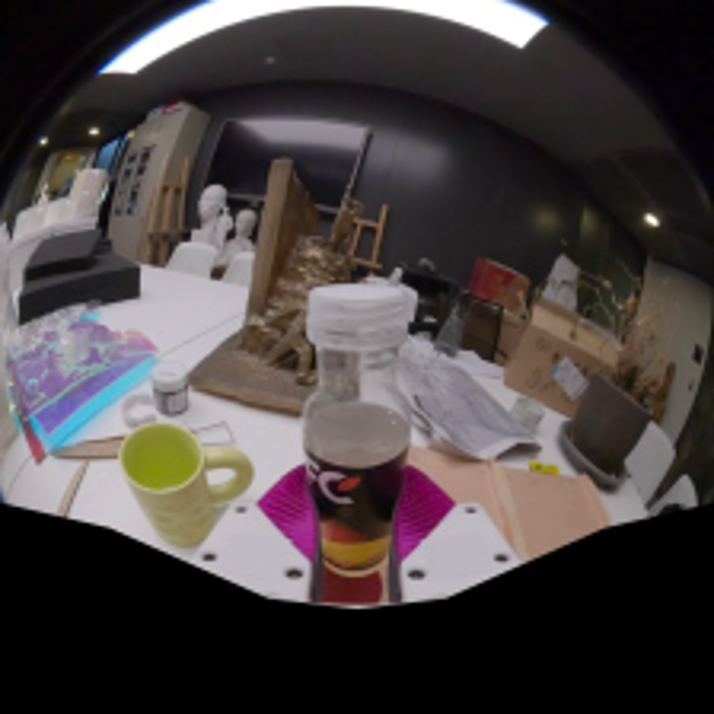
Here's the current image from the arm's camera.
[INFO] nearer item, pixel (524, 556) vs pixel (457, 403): Pixel (524, 556)
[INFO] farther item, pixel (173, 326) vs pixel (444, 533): Pixel (173, 326)
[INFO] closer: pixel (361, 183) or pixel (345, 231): Pixel (345, 231)
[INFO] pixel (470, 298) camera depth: 196 cm
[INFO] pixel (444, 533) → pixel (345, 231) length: 64 cm
